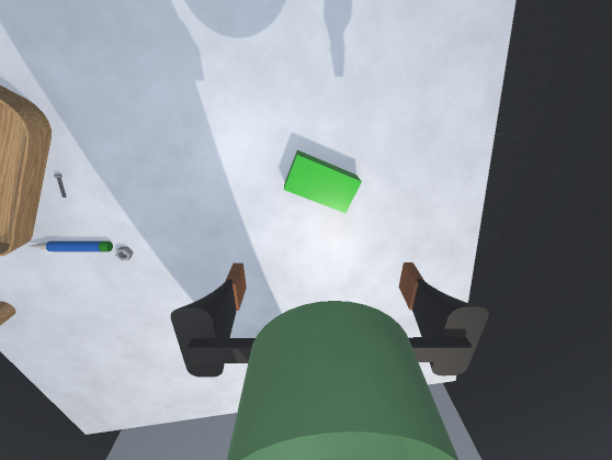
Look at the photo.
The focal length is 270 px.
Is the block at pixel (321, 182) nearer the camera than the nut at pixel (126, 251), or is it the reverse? The block.
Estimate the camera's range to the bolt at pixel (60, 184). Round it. Roughly 31 centimetres.
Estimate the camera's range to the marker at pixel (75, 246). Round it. Roughly 34 centimetres.
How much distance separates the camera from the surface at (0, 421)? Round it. Roughly 159 centimetres.
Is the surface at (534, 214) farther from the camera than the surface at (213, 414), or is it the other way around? The surface at (534, 214).
